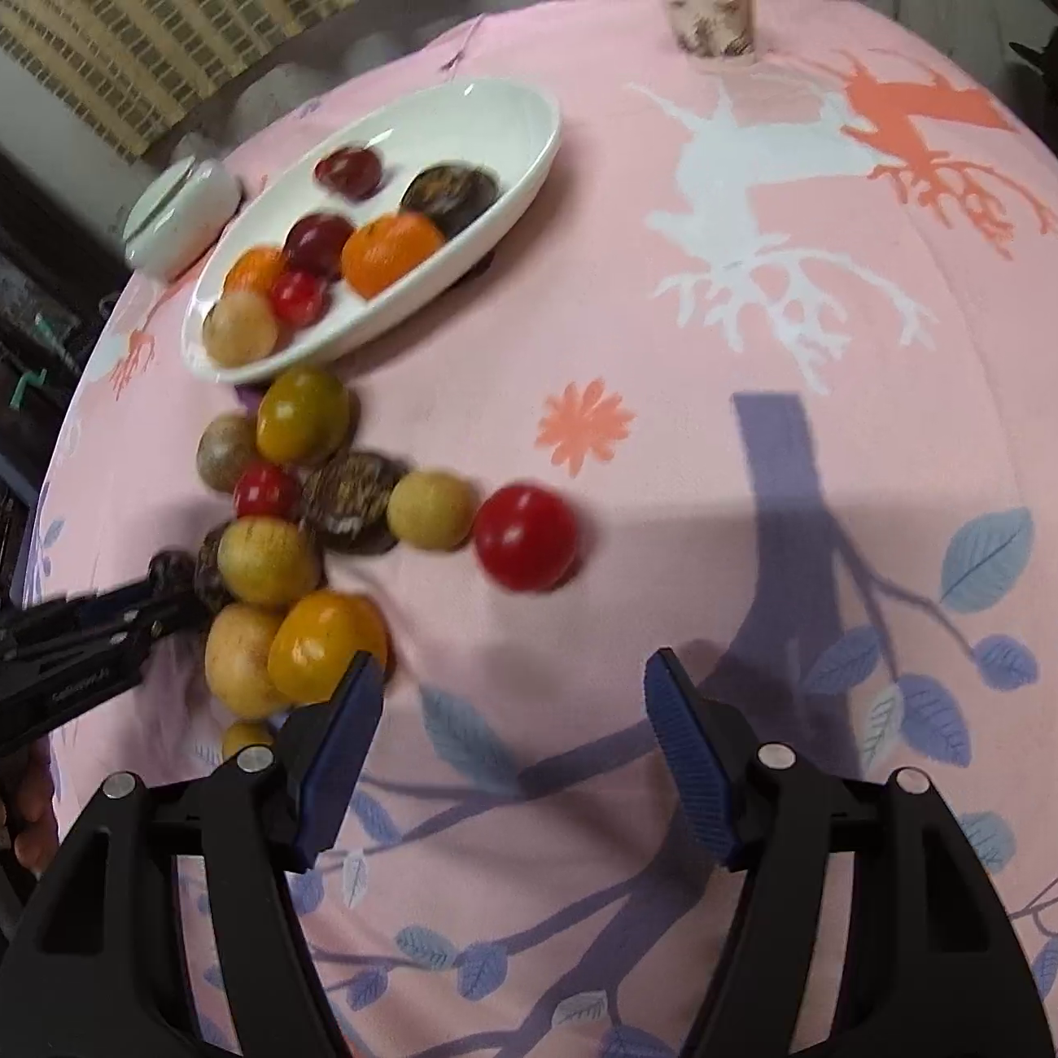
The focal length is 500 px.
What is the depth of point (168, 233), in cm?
31.8
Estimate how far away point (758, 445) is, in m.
0.14
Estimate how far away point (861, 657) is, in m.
0.11
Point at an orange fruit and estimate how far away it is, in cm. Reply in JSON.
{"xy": [394, 244], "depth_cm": 17.4}
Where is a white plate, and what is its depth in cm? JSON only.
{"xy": [503, 126], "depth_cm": 22.2}
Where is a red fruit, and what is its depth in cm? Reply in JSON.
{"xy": [525, 531], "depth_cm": 13.6}
